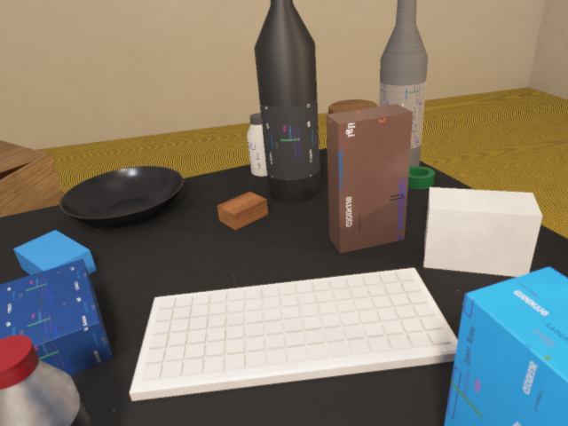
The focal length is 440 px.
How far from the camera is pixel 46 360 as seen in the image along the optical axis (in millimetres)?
404

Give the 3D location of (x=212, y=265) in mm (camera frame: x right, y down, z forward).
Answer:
(-92, 68, 567)

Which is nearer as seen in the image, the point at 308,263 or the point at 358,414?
the point at 358,414

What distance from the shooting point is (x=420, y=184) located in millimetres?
708

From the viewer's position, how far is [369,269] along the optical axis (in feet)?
1.757

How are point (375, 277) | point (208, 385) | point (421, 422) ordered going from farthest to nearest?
point (375, 277)
point (208, 385)
point (421, 422)

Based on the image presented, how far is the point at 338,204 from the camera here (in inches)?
21.13

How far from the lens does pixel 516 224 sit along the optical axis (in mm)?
473

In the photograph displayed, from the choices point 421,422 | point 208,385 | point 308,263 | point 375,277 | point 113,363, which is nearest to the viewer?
point 421,422

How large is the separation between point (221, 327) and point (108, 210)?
0.373 metres

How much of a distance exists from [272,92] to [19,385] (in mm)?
478

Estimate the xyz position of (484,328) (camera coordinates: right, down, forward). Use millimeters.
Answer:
(109, 63, 238)

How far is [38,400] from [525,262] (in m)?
0.479

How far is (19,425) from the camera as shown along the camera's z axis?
10.11 inches

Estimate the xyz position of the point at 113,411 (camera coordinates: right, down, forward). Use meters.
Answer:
(-0.149, 0.174, 0.384)

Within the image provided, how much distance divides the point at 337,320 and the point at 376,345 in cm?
4.8

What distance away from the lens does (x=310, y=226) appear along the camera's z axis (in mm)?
635

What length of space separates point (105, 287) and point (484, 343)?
1.470ft

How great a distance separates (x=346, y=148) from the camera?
0.502m

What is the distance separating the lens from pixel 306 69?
0.615 meters

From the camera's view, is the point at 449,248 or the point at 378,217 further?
the point at 378,217

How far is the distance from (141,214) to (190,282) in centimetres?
15.5
